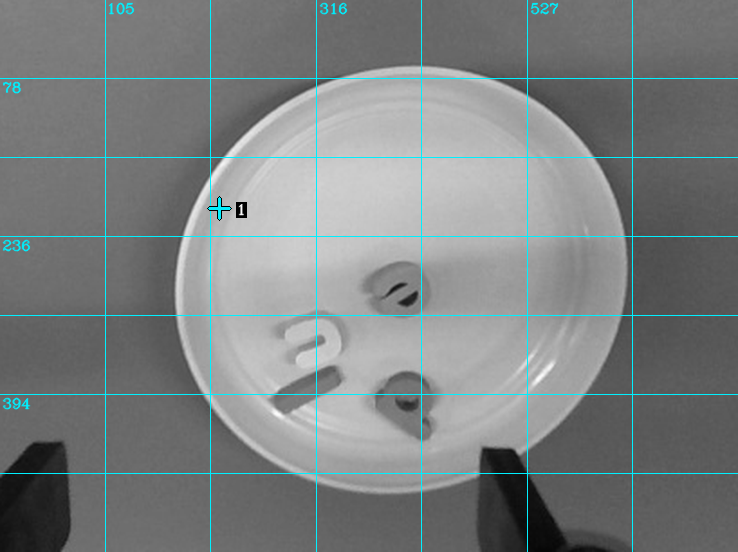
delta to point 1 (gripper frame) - Left: 3 centimetres; up: 4 centimetres; forward: 14 centimetres
